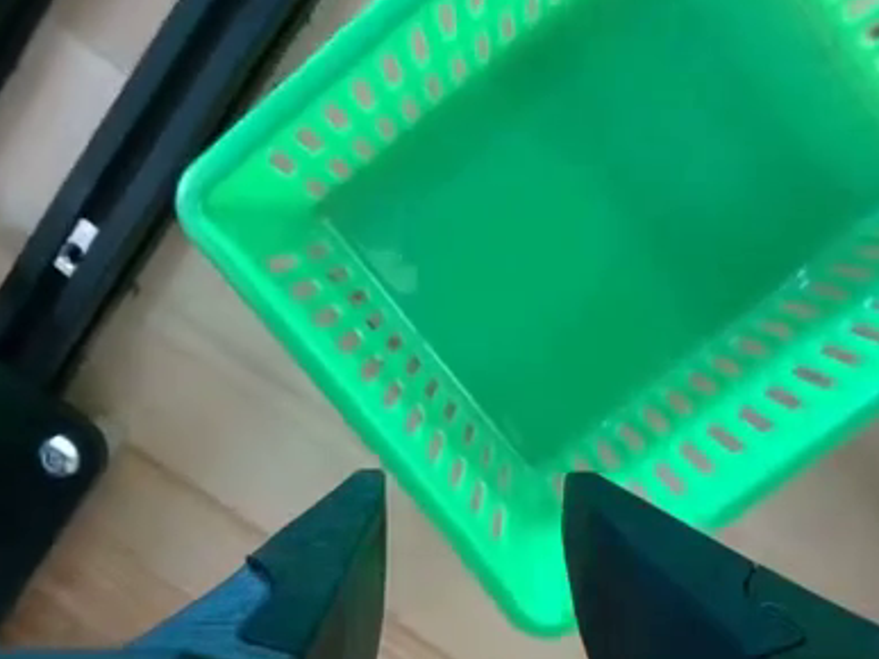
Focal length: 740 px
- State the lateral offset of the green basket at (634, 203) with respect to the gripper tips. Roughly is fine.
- 43 mm to the right.
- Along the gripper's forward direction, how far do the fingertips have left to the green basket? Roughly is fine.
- 93 mm.
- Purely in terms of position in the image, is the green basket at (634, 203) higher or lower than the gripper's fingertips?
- Higher.
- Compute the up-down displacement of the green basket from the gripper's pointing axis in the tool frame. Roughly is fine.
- 34 mm up.
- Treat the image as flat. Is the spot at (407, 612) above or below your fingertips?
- Below.
